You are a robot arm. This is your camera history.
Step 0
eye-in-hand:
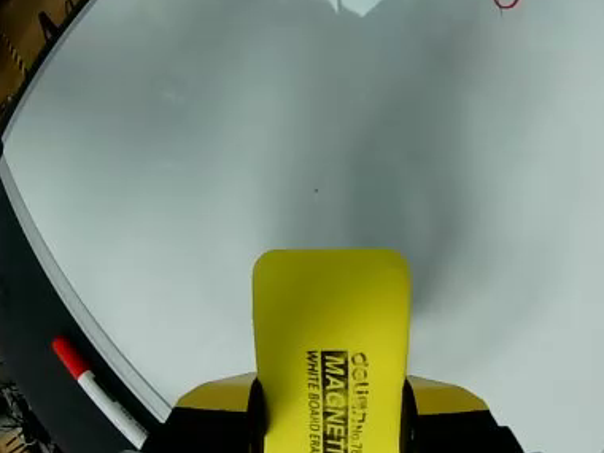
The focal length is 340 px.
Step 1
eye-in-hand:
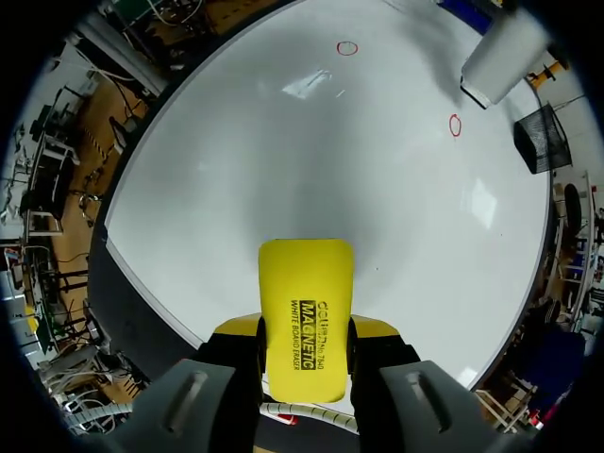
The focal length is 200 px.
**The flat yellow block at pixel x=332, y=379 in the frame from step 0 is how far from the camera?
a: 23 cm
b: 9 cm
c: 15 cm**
b

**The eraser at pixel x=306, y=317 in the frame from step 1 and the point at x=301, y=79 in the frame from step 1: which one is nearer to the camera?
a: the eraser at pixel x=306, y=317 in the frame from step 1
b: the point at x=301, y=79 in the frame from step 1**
a

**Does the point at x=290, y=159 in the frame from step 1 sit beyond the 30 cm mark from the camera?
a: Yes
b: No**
b

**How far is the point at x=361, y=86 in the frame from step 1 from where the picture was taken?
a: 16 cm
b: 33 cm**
a

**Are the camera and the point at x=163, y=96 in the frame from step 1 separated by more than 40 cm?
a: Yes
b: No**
b

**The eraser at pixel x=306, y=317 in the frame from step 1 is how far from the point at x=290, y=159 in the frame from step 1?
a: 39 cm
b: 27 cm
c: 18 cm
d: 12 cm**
d

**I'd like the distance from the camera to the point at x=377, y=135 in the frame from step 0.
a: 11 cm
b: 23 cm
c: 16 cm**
c

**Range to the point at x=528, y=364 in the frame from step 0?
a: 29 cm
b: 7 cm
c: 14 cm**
c

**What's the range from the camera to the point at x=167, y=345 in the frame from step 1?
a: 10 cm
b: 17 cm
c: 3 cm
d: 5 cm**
b

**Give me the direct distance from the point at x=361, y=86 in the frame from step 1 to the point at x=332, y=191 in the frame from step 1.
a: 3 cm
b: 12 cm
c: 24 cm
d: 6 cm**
b

